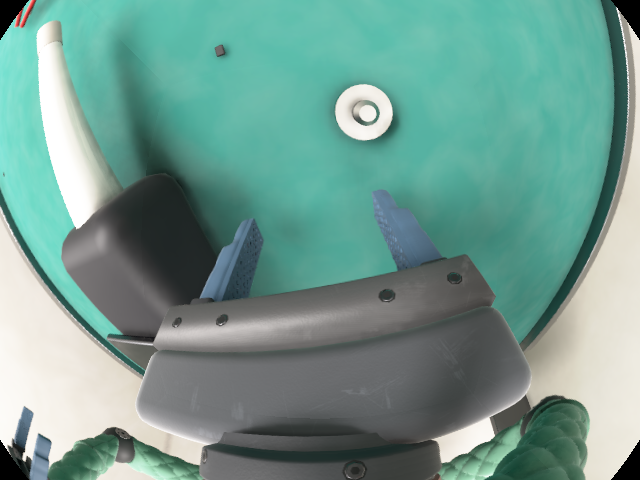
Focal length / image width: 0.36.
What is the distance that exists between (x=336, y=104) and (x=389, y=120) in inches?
1.37

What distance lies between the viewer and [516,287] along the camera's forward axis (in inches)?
9.94

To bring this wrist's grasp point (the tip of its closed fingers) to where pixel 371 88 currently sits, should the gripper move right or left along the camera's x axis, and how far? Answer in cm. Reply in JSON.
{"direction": "right", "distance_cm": 3.5}

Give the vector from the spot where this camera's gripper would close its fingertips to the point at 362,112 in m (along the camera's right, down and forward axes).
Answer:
(0.028, -0.057, -0.037)

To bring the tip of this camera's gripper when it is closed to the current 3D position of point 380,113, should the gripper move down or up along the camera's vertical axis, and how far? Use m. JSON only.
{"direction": "up", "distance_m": 0.063}

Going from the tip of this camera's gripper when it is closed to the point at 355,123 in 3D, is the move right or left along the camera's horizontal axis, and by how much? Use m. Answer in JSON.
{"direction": "right", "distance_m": 0.025}

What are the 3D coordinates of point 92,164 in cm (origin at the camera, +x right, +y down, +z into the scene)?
(-14.5, -4.8, 8.7)

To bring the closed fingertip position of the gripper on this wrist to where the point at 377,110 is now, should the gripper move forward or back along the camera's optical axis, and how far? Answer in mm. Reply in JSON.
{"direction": "back", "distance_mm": 37}

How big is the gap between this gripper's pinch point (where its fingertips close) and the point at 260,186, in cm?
4.8

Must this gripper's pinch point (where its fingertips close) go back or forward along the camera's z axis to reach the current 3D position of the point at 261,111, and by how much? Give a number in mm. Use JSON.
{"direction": "back", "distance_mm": 22}

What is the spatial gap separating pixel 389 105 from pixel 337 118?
34 millimetres

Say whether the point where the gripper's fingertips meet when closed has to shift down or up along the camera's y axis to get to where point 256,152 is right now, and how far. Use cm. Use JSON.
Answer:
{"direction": "up", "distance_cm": 4.5}

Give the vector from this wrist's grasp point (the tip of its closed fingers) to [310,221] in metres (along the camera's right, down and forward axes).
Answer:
(-0.004, 0.001, 0.028)

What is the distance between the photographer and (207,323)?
0.210ft

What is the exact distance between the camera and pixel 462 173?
6.15 inches

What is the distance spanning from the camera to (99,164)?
3.64 inches

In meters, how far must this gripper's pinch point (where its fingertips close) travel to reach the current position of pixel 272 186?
0.040

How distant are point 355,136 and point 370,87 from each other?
33 millimetres

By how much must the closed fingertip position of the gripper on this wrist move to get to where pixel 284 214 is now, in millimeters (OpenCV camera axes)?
(-24, -4, 24)

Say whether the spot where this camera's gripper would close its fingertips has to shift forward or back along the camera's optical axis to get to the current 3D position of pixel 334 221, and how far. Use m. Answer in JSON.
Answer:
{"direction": "forward", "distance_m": 0.029}
